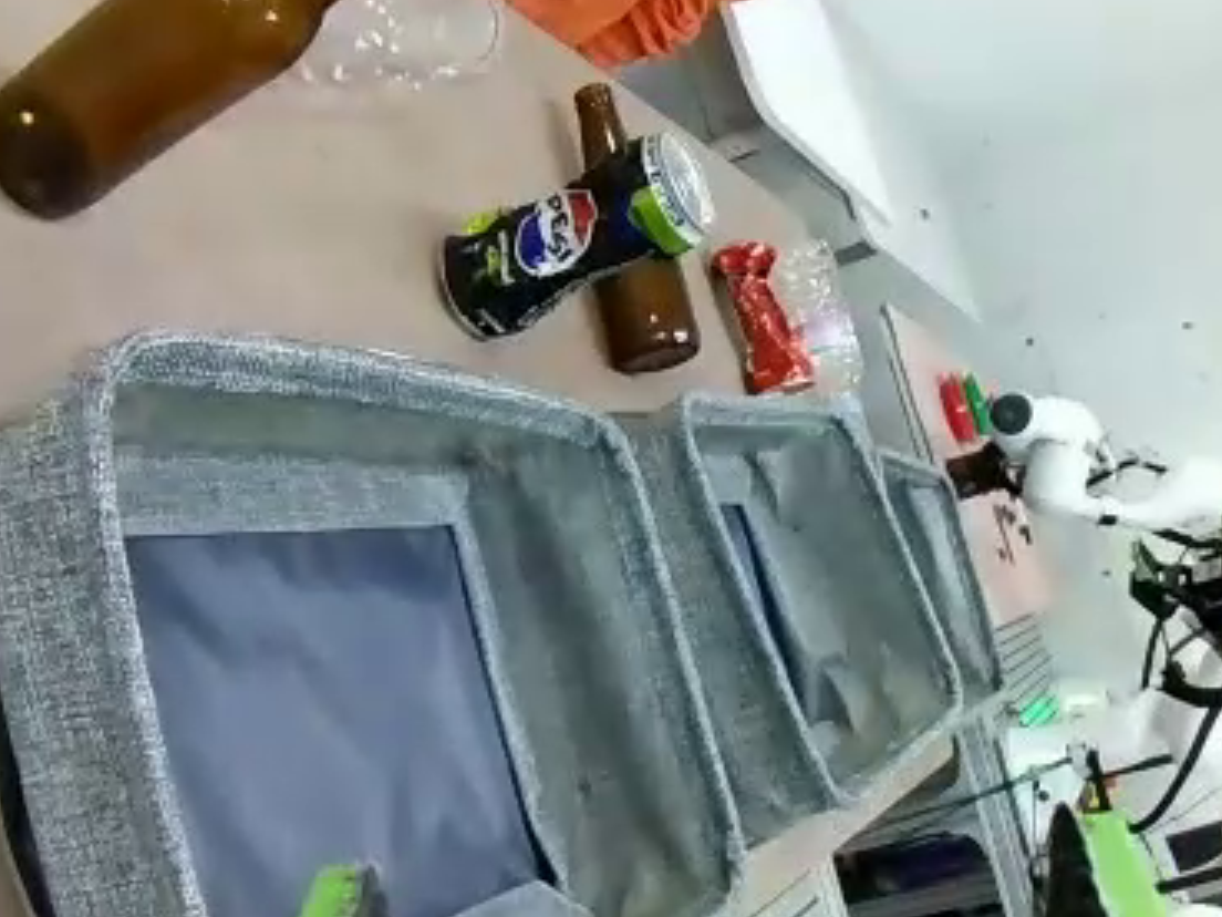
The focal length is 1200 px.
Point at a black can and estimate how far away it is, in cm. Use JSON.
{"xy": [516, 264], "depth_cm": 55.8}
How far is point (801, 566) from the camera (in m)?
0.827
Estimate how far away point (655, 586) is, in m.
0.513
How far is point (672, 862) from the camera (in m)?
0.507
